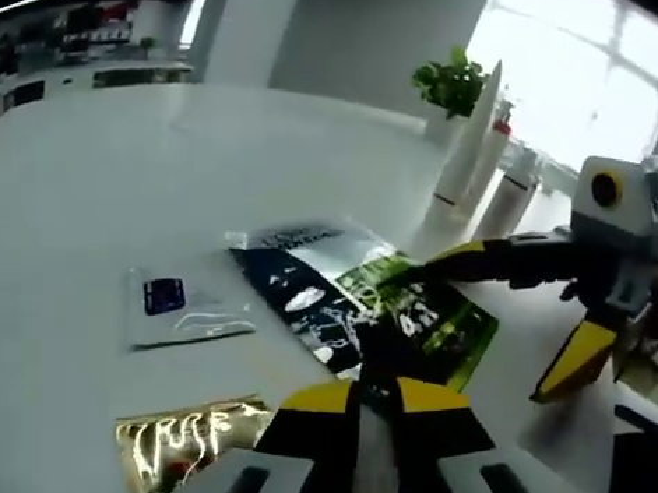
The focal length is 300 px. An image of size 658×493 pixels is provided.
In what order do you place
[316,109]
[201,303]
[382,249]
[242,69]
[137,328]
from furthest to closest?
[242,69]
[316,109]
[382,249]
[201,303]
[137,328]

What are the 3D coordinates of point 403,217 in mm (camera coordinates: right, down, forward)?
(74, -30, 290)

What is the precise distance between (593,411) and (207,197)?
332 mm

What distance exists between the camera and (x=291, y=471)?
5.6 centimetres

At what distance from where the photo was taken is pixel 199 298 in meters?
0.140

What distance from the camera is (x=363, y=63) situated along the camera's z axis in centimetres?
230.5

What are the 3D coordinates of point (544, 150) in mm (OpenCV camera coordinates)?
(1573, -729, 1681)

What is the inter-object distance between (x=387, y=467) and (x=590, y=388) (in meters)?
0.173

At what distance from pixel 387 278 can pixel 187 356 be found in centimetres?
13.1

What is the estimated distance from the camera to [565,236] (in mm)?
177

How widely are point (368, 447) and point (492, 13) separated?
273.8 centimetres

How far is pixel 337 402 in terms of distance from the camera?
0.089m

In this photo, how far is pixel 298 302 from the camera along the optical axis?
157 millimetres

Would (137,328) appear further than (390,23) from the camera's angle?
No

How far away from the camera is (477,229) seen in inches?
10.52

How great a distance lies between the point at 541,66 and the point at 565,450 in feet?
8.096

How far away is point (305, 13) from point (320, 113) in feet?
9.353

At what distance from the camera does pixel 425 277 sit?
204 mm

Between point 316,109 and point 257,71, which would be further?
point 257,71

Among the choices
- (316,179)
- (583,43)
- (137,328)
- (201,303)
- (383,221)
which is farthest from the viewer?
(583,43)

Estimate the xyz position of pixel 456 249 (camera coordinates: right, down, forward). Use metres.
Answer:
(0.095, 0.002, 0.207)

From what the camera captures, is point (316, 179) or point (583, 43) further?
point (583, 43)

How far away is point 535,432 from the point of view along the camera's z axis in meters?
0.105
